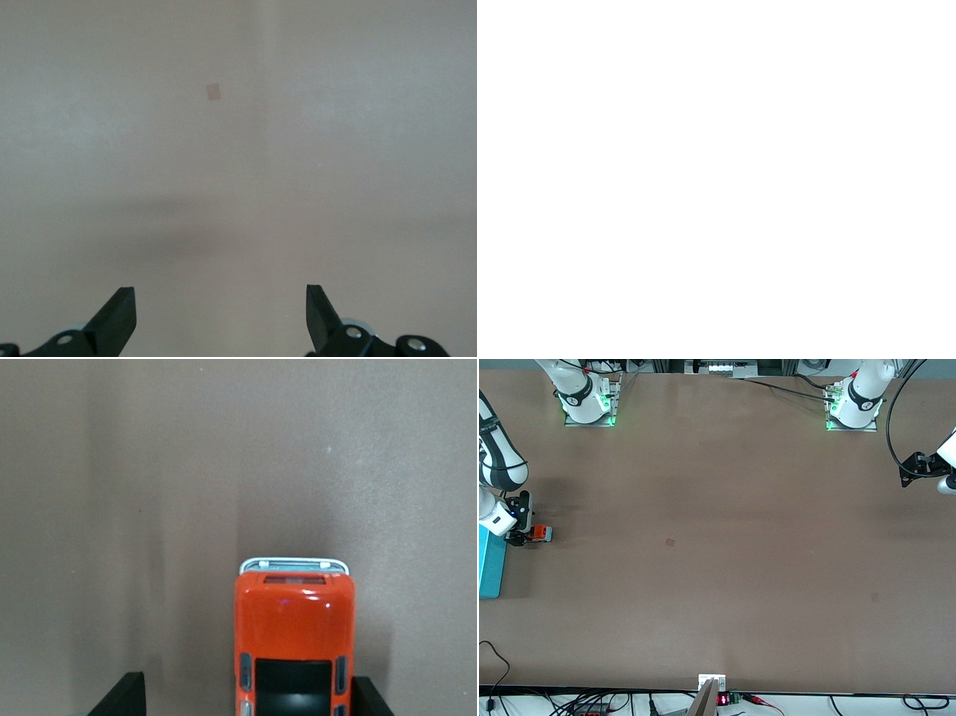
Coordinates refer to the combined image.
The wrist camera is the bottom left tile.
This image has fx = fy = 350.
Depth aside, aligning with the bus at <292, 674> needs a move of 0.02 m right and 0.02 m up.
